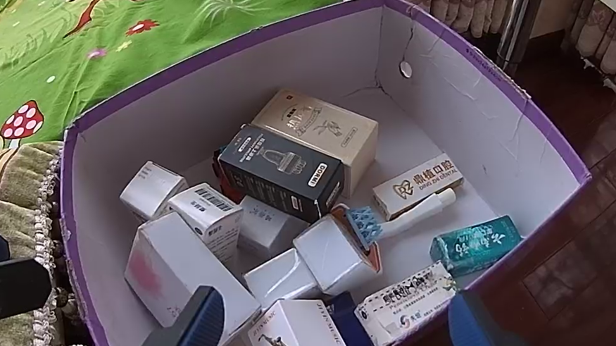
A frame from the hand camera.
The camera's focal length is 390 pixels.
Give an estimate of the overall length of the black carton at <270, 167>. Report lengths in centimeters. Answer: 8.9
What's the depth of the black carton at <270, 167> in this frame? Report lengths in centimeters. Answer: 26.5
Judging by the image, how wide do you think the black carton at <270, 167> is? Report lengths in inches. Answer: 1.9
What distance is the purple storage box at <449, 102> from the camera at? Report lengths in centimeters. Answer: 32.7
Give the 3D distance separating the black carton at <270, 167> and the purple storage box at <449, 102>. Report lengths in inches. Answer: 6.6
